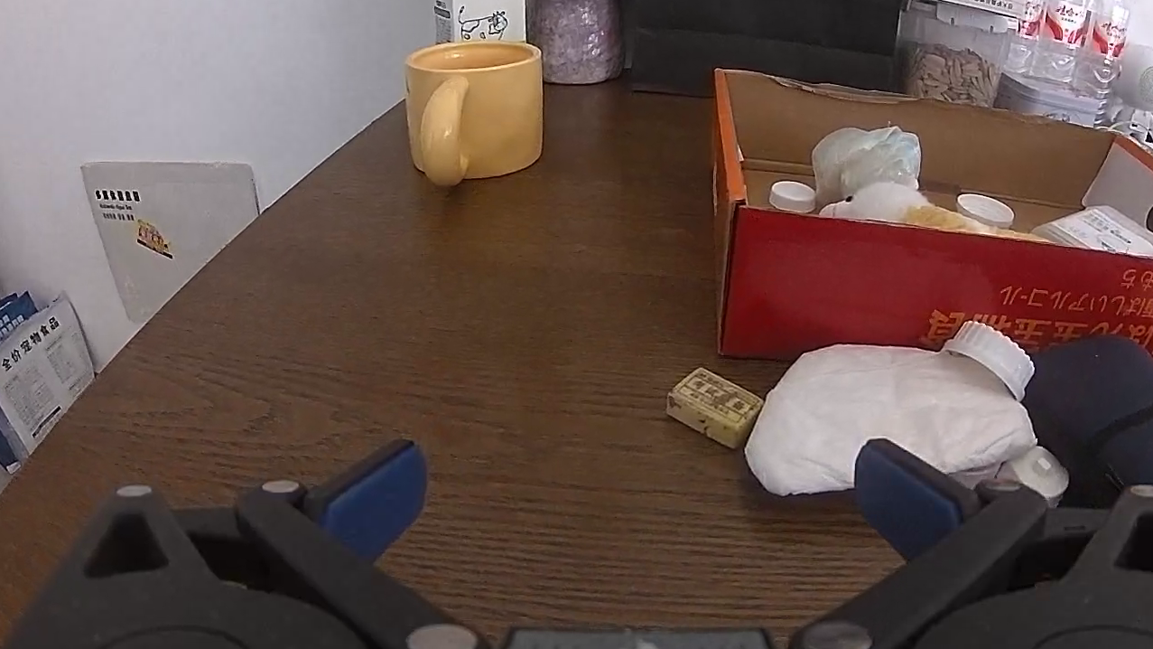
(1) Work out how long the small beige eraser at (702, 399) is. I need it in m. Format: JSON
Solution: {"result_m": 0.03}
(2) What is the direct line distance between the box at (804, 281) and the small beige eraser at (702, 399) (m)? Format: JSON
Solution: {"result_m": 0.06}
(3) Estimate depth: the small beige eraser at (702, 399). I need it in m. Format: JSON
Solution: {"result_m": 0.25}
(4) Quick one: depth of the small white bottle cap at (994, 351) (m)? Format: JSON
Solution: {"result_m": 0.24}
